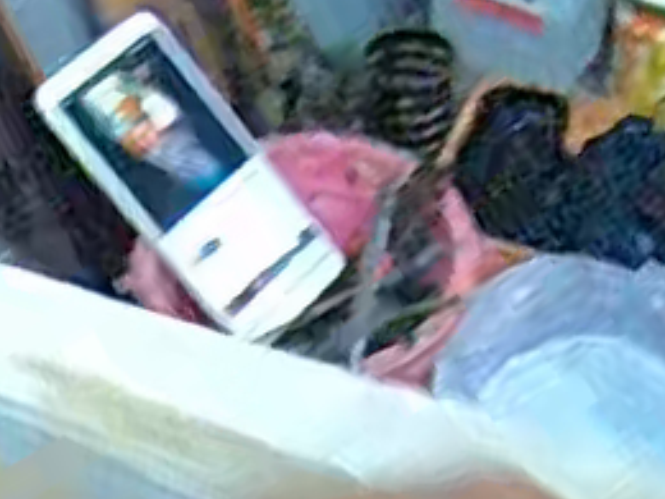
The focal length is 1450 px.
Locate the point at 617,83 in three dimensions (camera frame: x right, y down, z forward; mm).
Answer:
(168, -98, 868)

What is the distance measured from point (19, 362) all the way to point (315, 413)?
12.1cm

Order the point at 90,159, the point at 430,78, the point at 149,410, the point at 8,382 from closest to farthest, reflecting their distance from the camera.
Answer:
the point at 149,410
the point at 8,382
the point at 90,159
the point at 430,78

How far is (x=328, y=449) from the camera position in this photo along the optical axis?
13.82 inches

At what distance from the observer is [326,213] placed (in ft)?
2.332

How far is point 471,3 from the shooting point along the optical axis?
35.30 inches

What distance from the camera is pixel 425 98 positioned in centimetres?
83.2

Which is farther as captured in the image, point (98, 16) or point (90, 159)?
point (98, 16)

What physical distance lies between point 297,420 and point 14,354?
0.122 metres

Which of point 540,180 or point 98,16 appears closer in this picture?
point 98,16

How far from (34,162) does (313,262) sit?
0.474ft

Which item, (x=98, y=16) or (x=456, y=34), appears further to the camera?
(x=456, y=34)

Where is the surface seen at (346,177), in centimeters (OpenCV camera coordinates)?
(0.7, -3.5, 71.2)

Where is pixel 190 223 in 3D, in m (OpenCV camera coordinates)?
(-0.066, -0.012, 0.671)

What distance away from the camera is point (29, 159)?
0.701 m

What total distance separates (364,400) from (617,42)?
1.802ft

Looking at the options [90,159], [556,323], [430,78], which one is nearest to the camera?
[90,159]

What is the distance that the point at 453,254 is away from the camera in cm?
66.2

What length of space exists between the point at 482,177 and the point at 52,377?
496 mm

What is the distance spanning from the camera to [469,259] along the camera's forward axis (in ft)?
2.137

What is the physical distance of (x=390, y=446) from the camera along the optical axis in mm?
347

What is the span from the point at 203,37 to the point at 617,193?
257mm

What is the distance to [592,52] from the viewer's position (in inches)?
34.26
